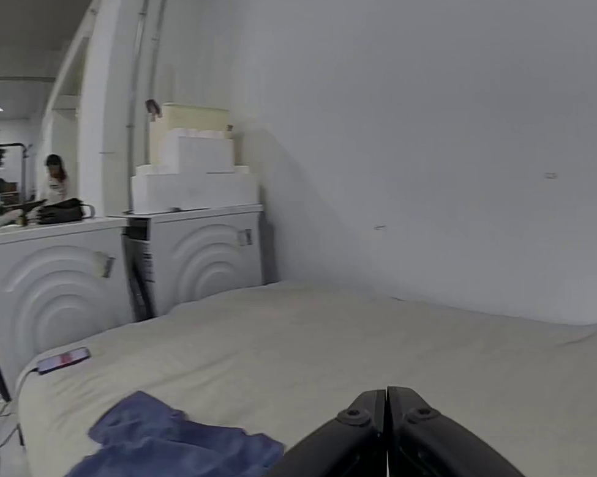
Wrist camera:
* **real distance point (x=171, y=92) to point (x=352, y=49):** 4.4 feet.
* **point (x=224, y=299) → point (x=356, y=24) length:** 4.1 feet.
* **point (x=297, y=254) range from camera:** 5.5 feet.
* **depth order point (x=224, y=299) vs point (x=315, y=154) - farther:** Point (x=315, y=154).
